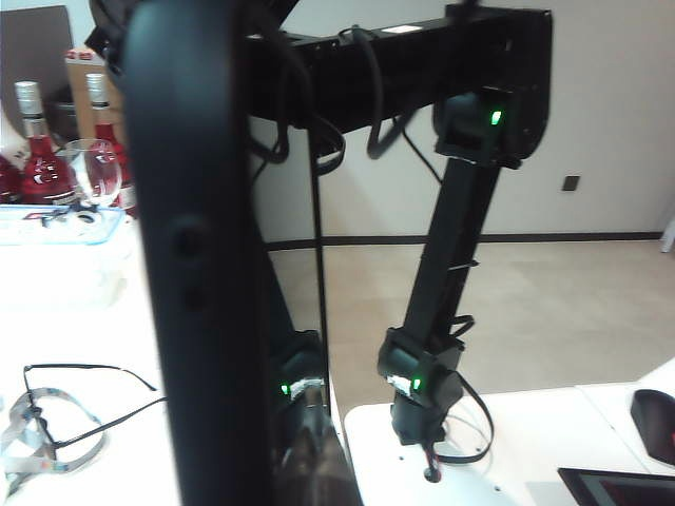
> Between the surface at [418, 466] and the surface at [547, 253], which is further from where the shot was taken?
surface at [547, 253]
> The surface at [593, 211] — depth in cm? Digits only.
314.2
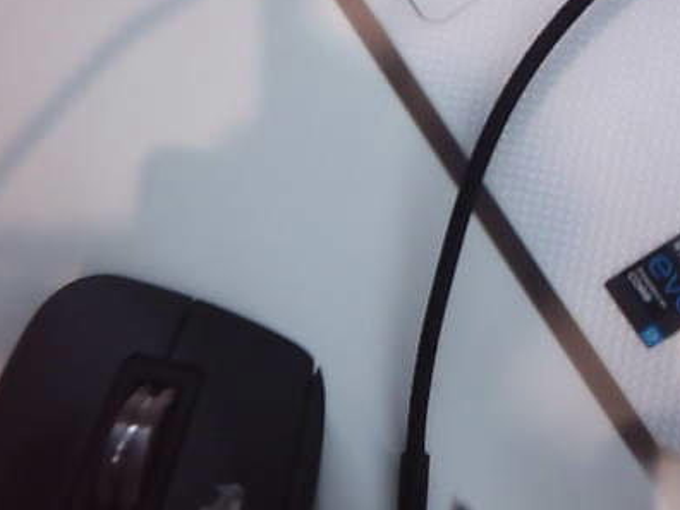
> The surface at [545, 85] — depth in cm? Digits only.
14.2
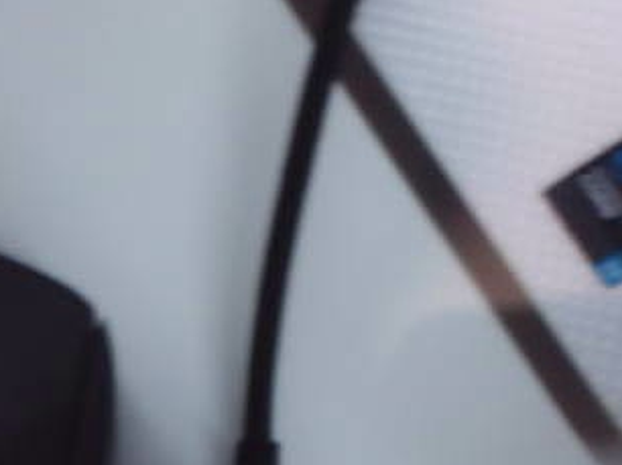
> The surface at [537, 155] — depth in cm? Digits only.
11.0
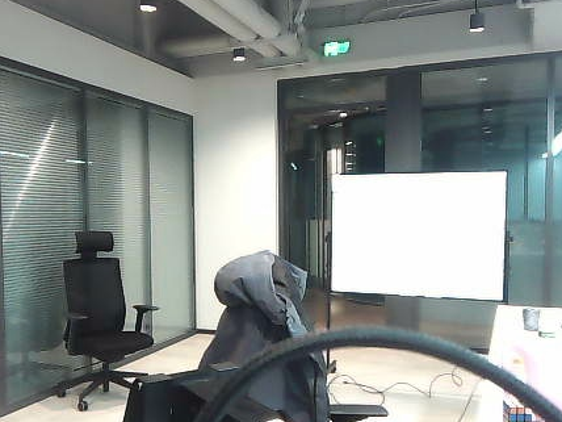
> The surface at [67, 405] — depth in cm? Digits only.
327.3
